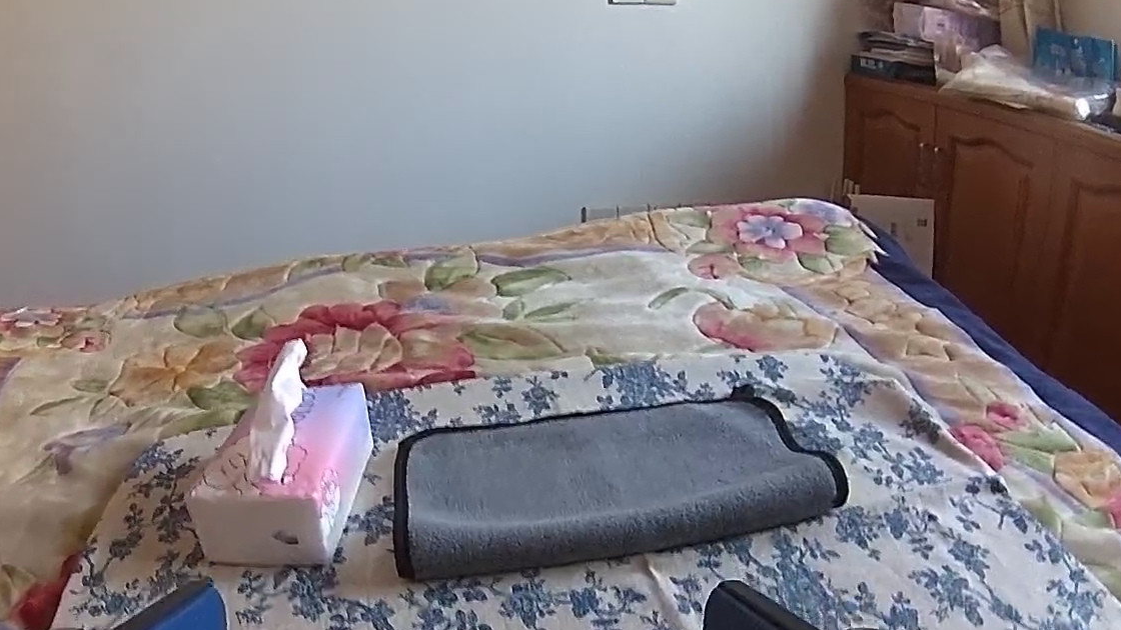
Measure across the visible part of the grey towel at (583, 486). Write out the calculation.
Actual span ≈ 28.2 cm
Endpoints: (396, 510), (828, 455)
Apparent span = √((828 − 396)² + (510 − 455)²) = 435 px
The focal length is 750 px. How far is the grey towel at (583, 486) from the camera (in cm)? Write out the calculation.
Distance from the camera = focal length × actual span ÷ apparent span = 750 × 28.2 ÷ 435 = 48.6 cm
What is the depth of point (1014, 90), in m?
1.061
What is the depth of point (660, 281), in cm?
88.8
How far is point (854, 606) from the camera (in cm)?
37.1
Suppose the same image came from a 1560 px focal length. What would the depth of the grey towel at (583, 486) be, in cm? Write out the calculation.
Distance from the camera = focal length × actual span ÷ apparent span = 1560 × 28.2 ÷ 435 = 101.1 cm
